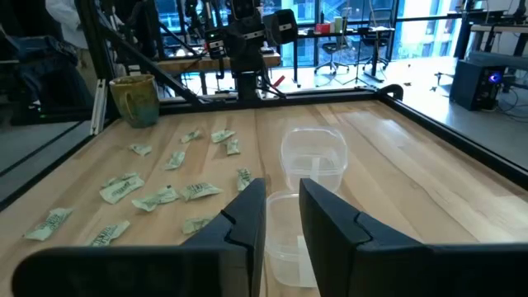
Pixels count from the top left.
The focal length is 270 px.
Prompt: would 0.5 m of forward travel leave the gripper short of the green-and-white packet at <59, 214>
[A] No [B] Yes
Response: A

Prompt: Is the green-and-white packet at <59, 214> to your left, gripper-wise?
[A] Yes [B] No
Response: A

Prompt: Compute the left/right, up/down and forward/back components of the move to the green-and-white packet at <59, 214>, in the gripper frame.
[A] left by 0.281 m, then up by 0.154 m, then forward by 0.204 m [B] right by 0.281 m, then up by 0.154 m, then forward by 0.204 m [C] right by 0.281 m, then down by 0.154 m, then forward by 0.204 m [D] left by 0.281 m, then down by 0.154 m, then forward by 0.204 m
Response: D

